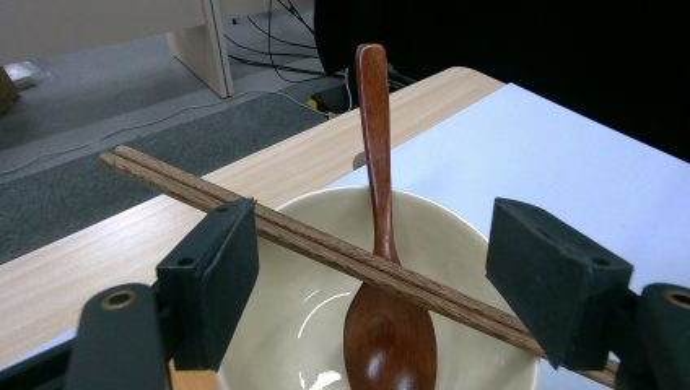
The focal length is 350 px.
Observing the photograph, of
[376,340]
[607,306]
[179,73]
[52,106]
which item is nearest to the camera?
[607,306]

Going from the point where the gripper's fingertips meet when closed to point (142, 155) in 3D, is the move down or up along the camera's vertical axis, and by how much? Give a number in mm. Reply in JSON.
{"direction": "up", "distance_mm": 26}

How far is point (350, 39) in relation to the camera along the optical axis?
133.2 centimetres

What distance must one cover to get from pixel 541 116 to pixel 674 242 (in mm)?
162

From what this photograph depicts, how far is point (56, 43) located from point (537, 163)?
143.6 centimetres

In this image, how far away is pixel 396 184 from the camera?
279 mm

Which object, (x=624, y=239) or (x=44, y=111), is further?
(x=44, y=111)

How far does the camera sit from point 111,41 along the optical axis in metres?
1.214

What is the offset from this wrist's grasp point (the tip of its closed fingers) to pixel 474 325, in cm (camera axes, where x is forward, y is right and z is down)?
(1.1, 3.6, 4.0)

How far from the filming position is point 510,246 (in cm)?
8.9

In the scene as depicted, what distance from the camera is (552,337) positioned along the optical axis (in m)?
0.074

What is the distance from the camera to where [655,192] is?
0.950 feet

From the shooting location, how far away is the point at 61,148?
127.5 cm

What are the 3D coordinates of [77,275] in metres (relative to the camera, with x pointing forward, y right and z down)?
(0.232, -0.176, 0.054)

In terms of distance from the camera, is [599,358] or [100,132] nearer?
[599,358]

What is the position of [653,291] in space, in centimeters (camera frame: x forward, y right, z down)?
(6.2, 5.5, 1.7)

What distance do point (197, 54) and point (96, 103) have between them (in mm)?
474

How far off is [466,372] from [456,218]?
0.225 ft

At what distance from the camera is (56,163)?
121.8cm

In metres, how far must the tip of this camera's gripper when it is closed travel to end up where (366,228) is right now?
0.070

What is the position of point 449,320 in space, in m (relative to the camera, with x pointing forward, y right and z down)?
(0.177, 0.054, 0.064)

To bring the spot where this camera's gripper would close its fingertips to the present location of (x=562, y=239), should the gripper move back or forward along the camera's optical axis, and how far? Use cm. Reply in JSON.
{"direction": "back", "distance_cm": 3.8}

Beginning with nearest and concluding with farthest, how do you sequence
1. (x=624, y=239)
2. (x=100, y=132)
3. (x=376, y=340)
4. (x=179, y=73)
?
(x=376, y=340) → (x=624, y=239) → (x=100, y=132) → (x=179, y=73)

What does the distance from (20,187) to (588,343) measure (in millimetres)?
1519

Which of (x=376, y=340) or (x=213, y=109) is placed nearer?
(x=376, y=340)

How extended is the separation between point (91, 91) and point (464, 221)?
1.882 metres

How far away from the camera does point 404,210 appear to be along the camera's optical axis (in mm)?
176
